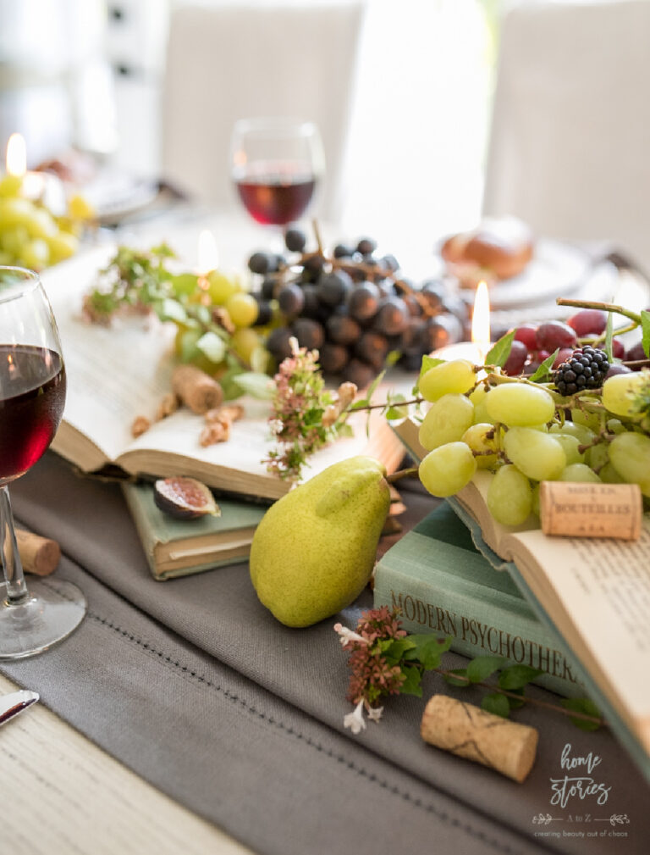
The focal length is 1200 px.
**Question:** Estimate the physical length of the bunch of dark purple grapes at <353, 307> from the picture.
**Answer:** 0.142m

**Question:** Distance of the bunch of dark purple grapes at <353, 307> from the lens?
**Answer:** 0.741m

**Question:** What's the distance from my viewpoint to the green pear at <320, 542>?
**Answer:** 0.592m

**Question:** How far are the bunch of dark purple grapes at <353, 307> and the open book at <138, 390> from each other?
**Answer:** 0.148m

